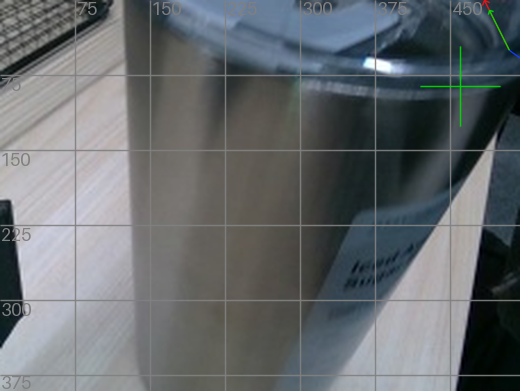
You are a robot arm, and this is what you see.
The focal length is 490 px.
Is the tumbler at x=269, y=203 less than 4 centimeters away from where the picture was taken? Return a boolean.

False

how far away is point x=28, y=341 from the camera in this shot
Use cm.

20.1 centimeters

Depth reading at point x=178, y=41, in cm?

8.3 centimeters

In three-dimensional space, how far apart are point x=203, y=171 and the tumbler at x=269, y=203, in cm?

1.5 centimeters

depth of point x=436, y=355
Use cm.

22.7 centimeters

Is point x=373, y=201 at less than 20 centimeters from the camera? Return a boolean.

True

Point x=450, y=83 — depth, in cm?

8.1 centimeters

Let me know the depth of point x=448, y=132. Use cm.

8.9 centimeters

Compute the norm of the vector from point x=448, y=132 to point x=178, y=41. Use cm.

4.9 centimeters

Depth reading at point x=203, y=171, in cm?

9.8 centimeters

